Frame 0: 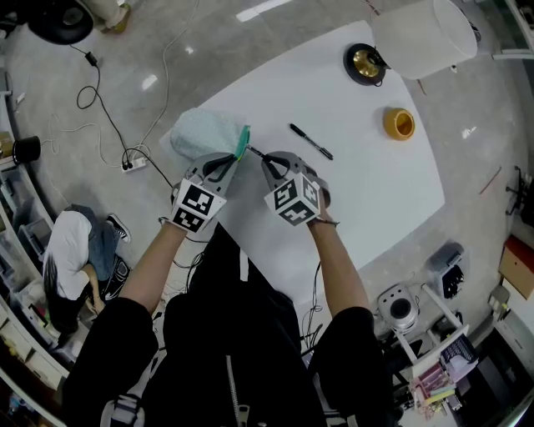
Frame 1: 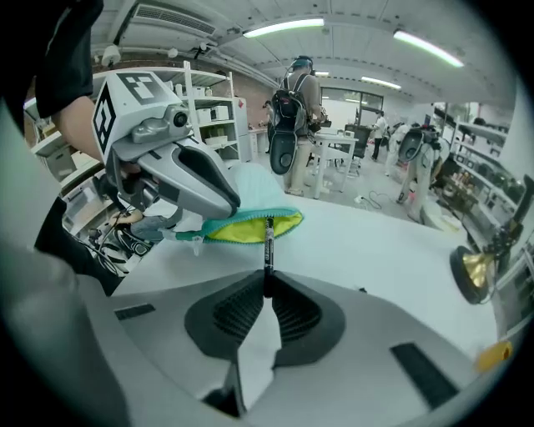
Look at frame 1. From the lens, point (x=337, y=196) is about 5.4 feet away.
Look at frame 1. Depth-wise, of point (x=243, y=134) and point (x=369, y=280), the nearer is point (x=369, y=280).
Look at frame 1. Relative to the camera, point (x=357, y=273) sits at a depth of 0.5 feet.
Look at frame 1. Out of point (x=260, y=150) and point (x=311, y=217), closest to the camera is point (x=311, y=217).
